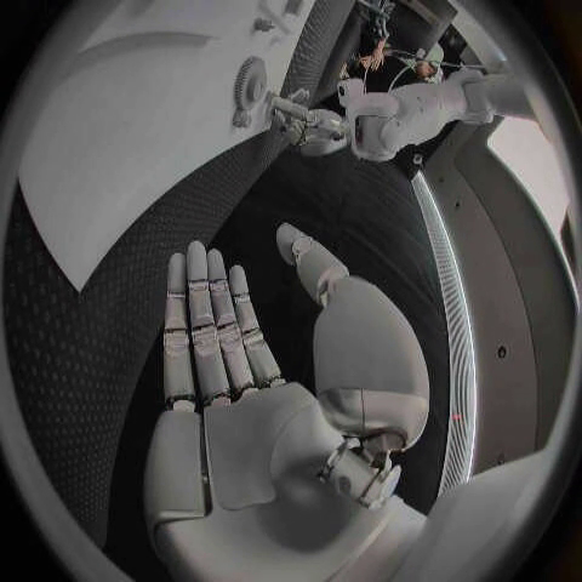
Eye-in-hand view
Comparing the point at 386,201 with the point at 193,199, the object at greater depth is the point at 386,201.
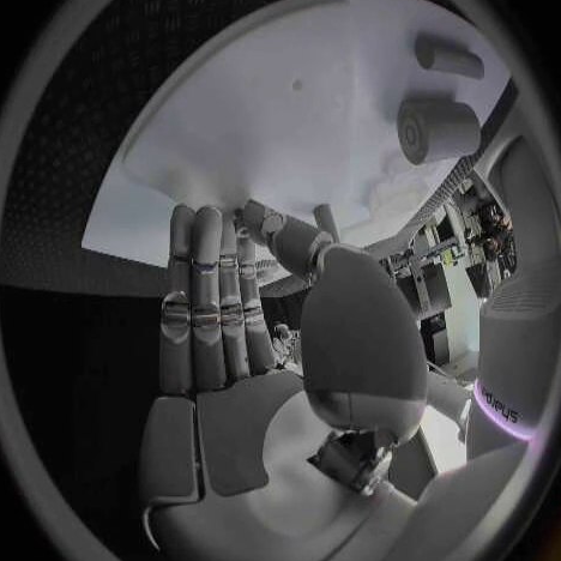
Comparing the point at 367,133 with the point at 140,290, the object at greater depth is the point at 140,290.
